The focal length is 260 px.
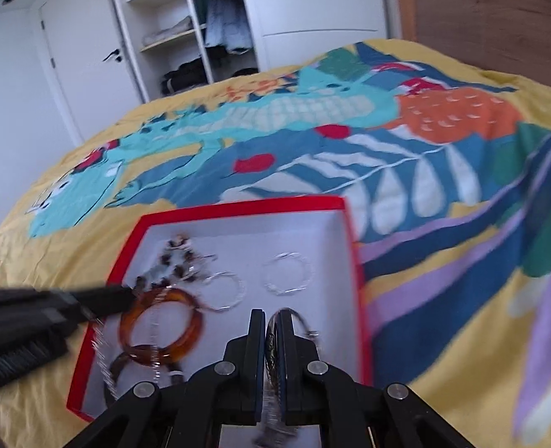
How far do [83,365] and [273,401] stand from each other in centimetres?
15.2

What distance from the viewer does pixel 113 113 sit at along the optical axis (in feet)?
5.462

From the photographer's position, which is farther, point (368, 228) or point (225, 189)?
point (225, 189)

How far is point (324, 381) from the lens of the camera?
0.067 meters

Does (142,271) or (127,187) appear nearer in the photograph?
(142,271)

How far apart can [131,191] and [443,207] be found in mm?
435

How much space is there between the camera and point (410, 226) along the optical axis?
21.1cm

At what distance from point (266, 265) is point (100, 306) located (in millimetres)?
139

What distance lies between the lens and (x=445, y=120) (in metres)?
0.310

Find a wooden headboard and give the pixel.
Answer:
(516,19)

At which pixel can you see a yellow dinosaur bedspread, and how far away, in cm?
(453, 342), 12.6 cm

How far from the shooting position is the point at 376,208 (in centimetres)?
24.0

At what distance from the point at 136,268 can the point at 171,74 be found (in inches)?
62.50

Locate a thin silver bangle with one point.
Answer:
(298, 315)

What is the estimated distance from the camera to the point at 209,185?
332 mm

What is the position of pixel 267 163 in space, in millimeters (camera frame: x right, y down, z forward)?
(-11, -83, 349)

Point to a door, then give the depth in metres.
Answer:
[96,61], 1.332 metres

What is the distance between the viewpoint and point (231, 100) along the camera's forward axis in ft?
2.237

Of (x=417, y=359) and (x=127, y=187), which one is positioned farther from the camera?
(x=127, y=187)

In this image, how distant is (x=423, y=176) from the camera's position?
262 mm

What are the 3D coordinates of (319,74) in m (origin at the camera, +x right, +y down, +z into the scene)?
(0.145, -0.495, 0.743)
